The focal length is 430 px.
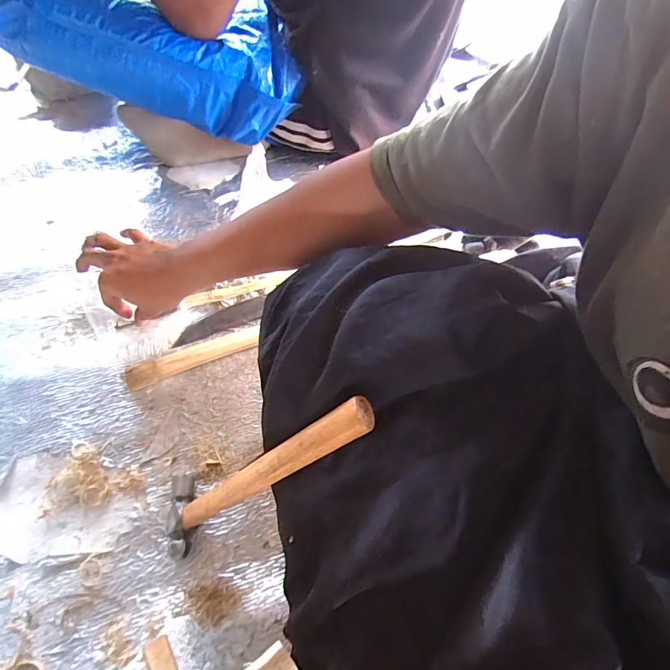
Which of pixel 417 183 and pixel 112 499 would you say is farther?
pixel 112 499

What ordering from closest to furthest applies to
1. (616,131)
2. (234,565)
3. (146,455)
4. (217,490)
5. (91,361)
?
(616,131), (217,490), (234,565), (146,455), (91,361)

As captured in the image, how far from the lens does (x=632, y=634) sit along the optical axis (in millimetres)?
253

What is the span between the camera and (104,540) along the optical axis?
0.415 meters

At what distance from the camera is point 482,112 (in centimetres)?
27.4

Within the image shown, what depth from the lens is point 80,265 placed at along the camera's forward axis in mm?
504

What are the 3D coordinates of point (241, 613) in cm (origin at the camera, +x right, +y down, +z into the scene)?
(-8.6, 25.5, 38.6)

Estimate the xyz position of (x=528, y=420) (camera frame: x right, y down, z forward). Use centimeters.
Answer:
(13.1, 5.8, 29.3)

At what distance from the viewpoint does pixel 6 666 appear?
0.359m

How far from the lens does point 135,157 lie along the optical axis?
2.303 feet

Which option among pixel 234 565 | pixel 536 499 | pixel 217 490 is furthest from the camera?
pixel 234 565

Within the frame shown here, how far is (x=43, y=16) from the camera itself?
48.4cm

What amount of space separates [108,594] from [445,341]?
39.0 centimetres

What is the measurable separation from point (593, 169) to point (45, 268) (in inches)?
25.07

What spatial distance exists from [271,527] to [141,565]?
0.129 meters

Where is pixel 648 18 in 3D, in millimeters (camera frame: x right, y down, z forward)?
(137, -139, 191)

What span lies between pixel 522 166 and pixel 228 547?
0.414 m

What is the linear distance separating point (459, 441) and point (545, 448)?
0.055 m

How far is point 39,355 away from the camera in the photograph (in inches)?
20.15

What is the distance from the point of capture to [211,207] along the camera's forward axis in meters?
0.649

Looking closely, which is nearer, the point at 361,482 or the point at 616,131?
the point at 616,131

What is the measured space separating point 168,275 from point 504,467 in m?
0.360

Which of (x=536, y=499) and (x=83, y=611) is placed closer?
(x=536, y=499)
